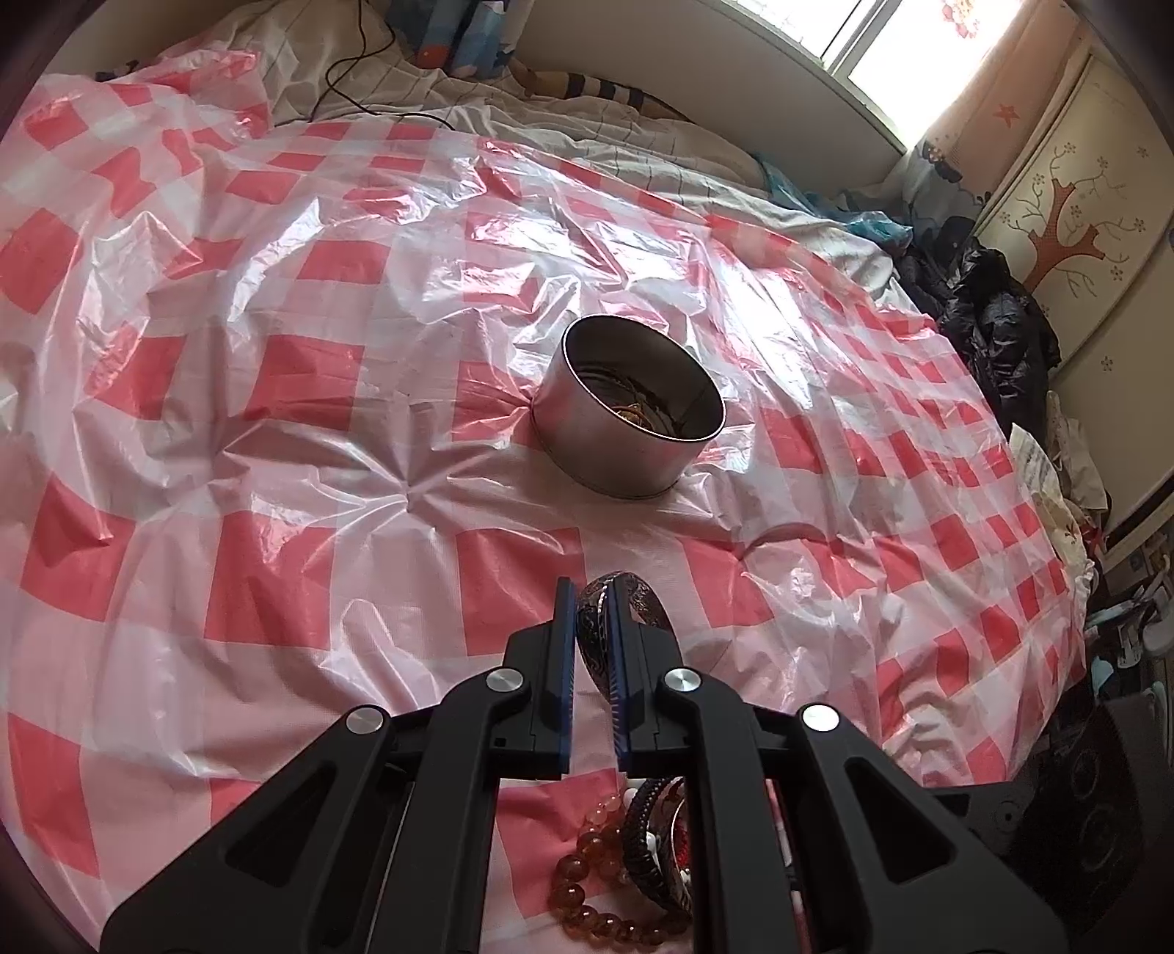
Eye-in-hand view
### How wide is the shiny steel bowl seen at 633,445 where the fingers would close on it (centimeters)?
8.7

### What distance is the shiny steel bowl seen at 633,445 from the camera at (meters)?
0.211

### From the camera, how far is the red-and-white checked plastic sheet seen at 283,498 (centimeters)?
16.4

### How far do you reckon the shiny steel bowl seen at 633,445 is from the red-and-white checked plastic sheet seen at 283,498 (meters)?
0.161

